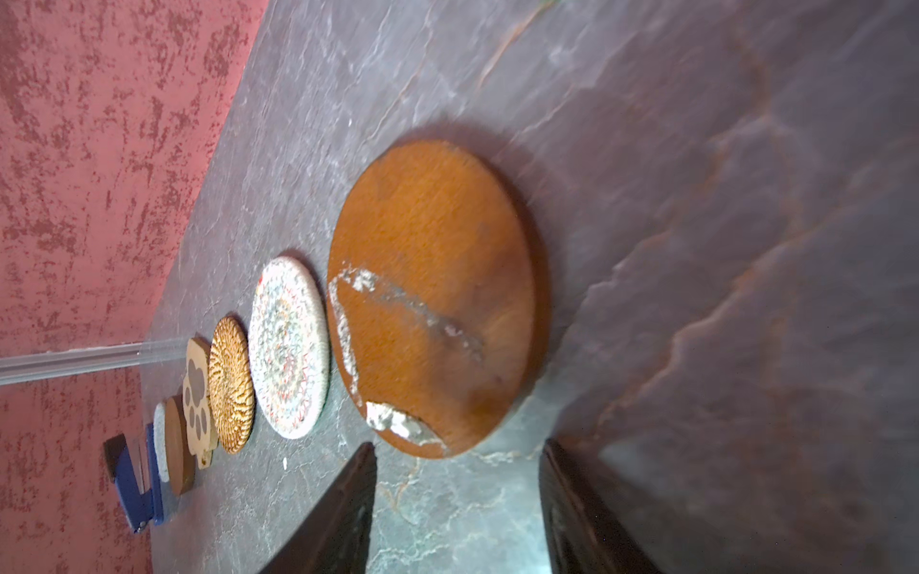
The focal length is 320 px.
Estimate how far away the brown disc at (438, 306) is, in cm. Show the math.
Real span ≈ 10.0 cm
Opposite edges: (438, 140), (438, 458)
Span in the image = 458 - 140 = 318 px
Distance from the camera = focal length × real span / span in the image = 320 × 10.0 / 318 = 10.1 cm
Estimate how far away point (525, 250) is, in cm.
9.0
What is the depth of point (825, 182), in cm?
6.1
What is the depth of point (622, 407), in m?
0.08
